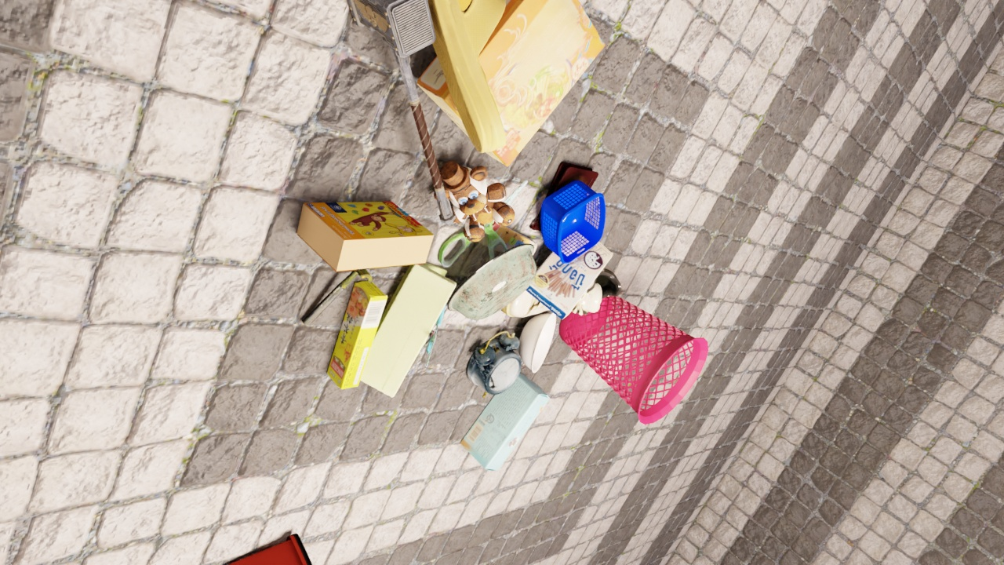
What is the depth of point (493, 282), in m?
1.045
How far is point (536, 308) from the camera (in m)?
1.161
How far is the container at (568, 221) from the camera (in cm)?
111.4
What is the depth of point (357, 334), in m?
0.946
